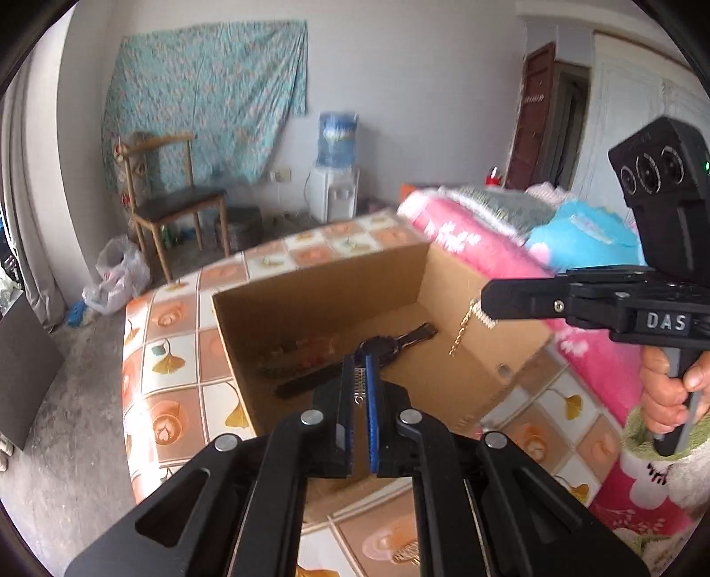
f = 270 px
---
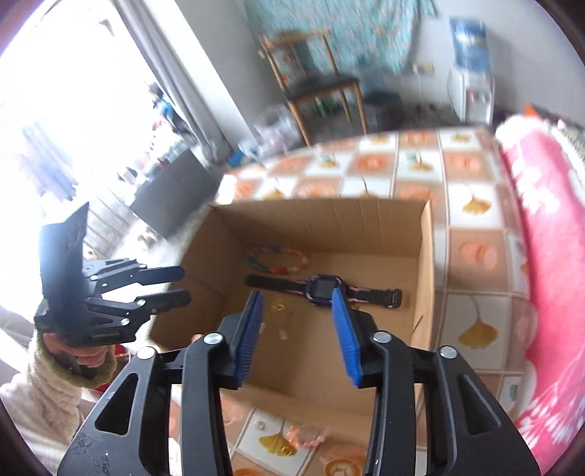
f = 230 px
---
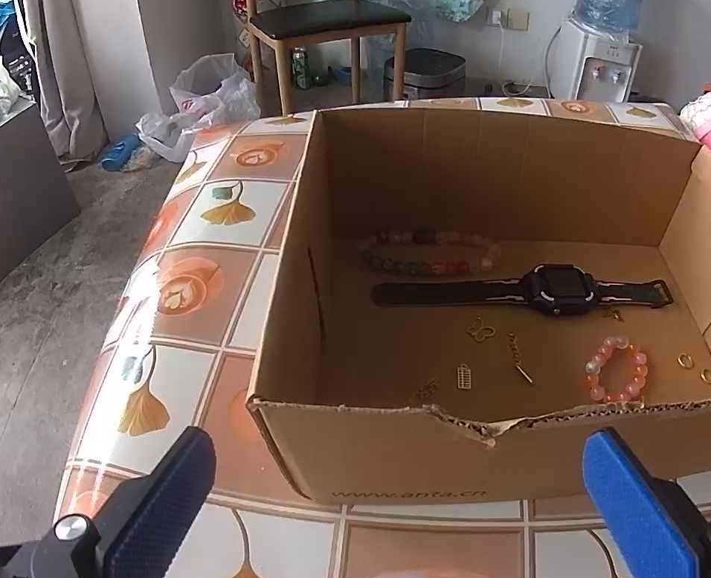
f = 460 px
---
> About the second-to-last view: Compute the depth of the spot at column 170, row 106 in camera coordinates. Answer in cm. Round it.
About 131 cm
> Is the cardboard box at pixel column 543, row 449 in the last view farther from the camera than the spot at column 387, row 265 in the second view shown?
No
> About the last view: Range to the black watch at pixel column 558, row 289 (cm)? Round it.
About 30 cm
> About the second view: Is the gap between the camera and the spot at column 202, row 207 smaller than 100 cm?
No
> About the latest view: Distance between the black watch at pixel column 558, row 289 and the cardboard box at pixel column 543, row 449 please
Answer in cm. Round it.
About 17 cm
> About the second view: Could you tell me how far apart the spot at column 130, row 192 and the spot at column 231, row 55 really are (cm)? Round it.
About 116 cm
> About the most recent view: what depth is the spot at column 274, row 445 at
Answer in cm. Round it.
About 17 cm
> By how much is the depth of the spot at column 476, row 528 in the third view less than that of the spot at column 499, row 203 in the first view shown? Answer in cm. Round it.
47 cm
